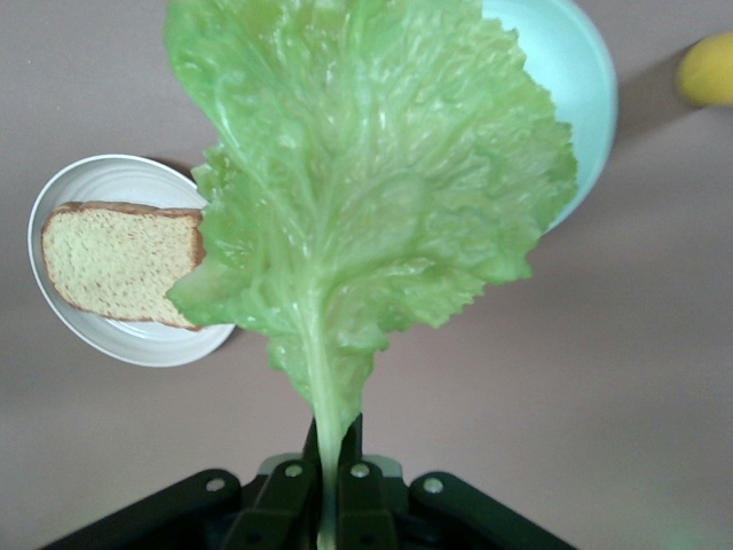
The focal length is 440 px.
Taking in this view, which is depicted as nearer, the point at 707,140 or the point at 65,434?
the point at 707,140

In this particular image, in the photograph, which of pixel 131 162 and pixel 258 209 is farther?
pixel 131 162

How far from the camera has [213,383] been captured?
1.504 ft

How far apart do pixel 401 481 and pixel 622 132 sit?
34.3cm

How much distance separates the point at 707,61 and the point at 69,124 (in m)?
0.50

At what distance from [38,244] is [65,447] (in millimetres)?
255

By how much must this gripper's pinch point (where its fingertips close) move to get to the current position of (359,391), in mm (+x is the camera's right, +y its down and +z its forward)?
(7, -23, -22)

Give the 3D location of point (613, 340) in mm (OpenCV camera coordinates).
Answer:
(226, 59, 408)

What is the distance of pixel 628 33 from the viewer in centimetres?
32.5

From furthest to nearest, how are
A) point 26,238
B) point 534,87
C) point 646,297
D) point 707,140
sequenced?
point 26,238, point 646,297, point 707,140, point 534,87

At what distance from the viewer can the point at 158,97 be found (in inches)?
14.41

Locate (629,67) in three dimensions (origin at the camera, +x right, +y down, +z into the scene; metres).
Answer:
(0.197, -0.159, 0.332)

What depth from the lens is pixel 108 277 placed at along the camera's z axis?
0.40 meters

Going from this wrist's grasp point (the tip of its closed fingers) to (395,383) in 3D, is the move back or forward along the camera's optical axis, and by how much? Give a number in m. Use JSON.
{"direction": "forward", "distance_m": 0.278}

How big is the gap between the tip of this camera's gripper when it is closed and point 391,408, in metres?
0.30

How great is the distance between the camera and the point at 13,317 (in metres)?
0.45

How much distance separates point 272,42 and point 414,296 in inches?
3.06

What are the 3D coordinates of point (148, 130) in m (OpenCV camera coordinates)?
(-0.189, -0.125, 0.375)

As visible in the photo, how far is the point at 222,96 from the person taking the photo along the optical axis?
111mm

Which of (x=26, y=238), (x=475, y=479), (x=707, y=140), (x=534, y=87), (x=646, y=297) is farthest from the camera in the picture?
(x=475, y=479)

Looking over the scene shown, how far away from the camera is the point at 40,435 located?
1.641ft

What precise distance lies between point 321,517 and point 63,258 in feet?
1.25

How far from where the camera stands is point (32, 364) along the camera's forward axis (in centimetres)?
46.6

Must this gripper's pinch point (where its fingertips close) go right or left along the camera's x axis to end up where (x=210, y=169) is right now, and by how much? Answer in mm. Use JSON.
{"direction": "left", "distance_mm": 38}

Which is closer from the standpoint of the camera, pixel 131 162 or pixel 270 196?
pixel 270 196

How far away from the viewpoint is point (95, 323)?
42.6 cm

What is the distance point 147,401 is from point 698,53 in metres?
0.58
